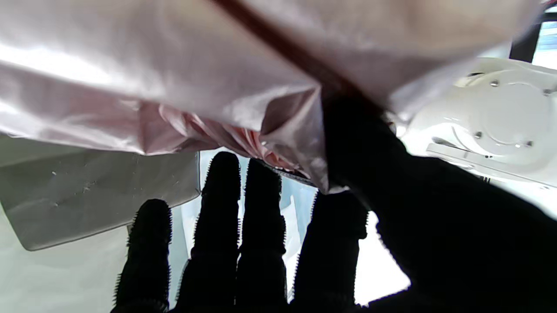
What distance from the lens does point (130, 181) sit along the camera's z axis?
19.53 inches

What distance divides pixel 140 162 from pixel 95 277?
0.807 ft

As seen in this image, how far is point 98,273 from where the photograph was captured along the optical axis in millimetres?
479

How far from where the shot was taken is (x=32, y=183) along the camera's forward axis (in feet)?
1.28

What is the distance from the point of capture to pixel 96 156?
0.45 meters

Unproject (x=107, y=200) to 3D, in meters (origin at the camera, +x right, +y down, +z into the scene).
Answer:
(-0.323, 0.088, 0.470)

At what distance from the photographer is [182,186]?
581 mm

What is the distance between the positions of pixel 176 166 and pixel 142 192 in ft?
0.30

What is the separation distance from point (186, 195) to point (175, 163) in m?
0.09

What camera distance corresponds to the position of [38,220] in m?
0.40

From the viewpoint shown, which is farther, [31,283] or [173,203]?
[173,203]

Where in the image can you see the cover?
(174, 73)

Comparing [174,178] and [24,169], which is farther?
[174,178]

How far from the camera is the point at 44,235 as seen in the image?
0.41 m

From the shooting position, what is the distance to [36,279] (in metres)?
0.41

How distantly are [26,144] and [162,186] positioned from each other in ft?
0.79

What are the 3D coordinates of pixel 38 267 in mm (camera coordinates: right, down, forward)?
(-412, 199, 414)
